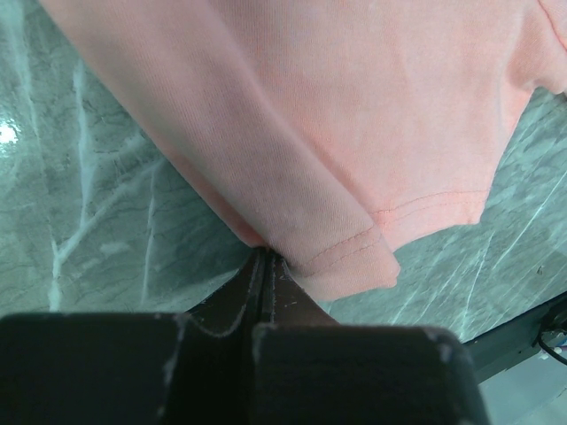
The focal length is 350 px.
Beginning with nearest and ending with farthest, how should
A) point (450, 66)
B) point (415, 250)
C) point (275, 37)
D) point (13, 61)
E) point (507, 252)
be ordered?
point (13, 61) < point (275, 37) < point (450, 66) < point (415, 250) < point (507, 252)

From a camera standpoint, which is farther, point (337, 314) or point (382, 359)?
point (337, 314)

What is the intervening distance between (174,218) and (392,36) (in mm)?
101

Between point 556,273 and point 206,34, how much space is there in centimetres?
38.9

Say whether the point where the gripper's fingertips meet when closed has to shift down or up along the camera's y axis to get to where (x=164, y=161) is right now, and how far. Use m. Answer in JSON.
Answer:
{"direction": "up", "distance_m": 0.035}

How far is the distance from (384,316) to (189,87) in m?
0.20

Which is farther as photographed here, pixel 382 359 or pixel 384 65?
pixel 384 65

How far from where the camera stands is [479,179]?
7.15 inches

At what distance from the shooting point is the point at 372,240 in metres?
0.15

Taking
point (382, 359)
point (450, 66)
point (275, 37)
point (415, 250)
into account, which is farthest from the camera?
point (415, 250)

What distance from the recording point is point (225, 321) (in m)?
0.07

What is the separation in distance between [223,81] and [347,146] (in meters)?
0.06

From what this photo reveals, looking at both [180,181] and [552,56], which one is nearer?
[180,181]

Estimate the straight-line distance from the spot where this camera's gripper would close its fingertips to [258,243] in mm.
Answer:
9

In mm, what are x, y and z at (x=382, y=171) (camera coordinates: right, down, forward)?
(44, -19, 153)

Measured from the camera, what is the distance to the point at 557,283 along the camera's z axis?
35.3cm

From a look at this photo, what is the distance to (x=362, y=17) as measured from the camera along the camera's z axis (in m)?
0.11

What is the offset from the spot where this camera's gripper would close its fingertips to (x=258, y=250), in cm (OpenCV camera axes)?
(-0.4, -0.4, -1.1)

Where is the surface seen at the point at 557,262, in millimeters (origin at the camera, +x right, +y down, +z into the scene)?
(257, 45, 320)

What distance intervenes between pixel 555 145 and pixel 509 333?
0.823 ft

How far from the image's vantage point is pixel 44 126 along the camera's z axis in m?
0.09

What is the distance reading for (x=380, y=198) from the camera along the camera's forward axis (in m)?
0.16

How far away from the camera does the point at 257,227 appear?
0.450 feet

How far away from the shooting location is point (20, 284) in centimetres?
11.4

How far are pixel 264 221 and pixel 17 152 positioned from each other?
0.263 feet

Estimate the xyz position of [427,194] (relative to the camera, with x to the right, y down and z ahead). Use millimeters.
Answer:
(73, -10, 173)

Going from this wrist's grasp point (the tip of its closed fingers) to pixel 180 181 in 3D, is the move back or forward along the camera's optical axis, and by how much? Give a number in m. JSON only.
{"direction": "back", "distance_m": 0.031}
